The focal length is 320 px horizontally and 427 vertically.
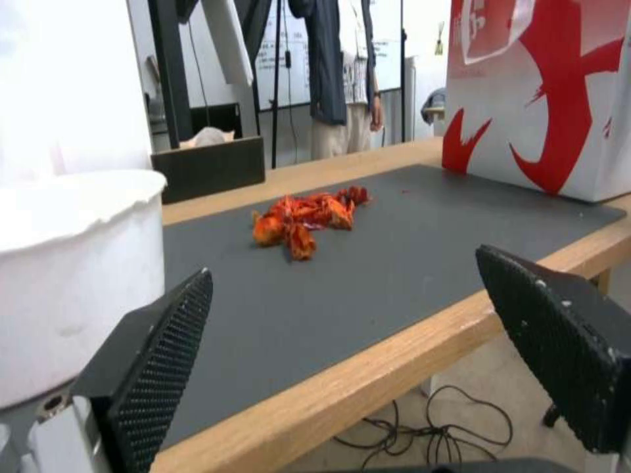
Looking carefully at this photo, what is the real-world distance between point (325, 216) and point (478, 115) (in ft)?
1.108

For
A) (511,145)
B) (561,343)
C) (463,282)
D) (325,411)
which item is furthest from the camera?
(511,145)

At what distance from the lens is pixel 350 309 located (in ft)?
0.945

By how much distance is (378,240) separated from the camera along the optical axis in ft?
1.329

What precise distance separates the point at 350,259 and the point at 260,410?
191mm

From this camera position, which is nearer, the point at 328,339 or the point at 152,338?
the point at 152,338

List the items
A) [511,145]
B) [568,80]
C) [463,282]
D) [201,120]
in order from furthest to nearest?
[201,120]
[511,145]
[568,80]
[463,282]

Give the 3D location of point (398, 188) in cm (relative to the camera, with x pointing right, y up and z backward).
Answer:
(15.4, 6.9, -58.8)

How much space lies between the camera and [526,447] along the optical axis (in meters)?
1.139

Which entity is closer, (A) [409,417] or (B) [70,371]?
(B) [70,371]

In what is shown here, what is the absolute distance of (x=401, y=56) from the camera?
3270 mm

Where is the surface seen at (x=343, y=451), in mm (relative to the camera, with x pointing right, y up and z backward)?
(99, -556, -1110)

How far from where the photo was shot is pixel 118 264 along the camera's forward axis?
0.250m

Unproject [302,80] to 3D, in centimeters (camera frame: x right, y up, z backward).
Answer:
(-10.6, 103.5, -278.1)

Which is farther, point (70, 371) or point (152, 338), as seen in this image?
point (70, 371)

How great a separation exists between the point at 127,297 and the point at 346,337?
18.3cm

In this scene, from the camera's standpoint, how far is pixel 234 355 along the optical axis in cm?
25.3

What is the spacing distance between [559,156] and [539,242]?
18.0 centimetres

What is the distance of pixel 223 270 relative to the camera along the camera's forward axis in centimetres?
37.9

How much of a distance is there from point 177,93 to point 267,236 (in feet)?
1.923

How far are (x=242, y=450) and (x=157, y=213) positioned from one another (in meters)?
0.189

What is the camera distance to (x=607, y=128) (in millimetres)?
414

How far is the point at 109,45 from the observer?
0.642 meters
